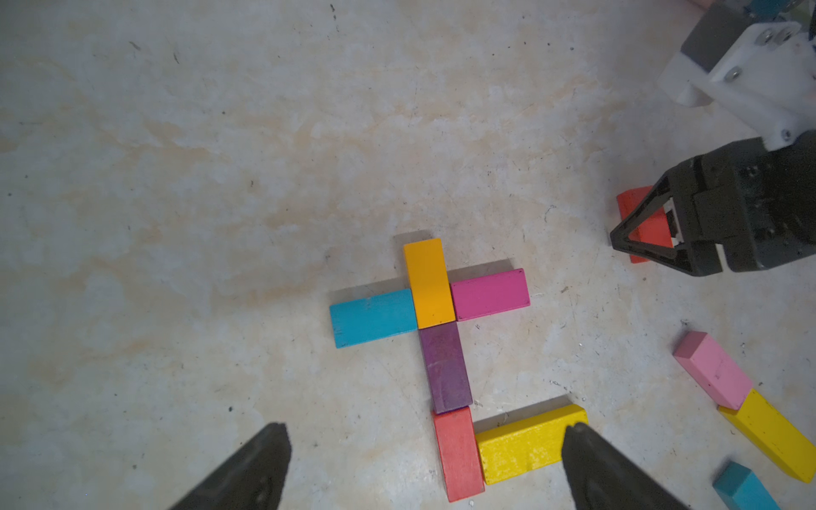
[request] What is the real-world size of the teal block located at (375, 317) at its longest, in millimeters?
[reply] 59
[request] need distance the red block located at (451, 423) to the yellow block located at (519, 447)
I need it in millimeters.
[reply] 54
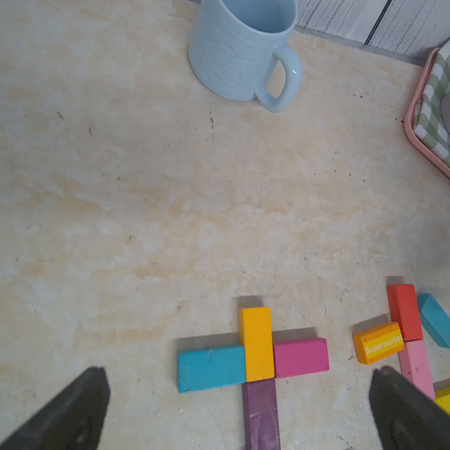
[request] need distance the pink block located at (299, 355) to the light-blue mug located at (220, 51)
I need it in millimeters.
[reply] 292
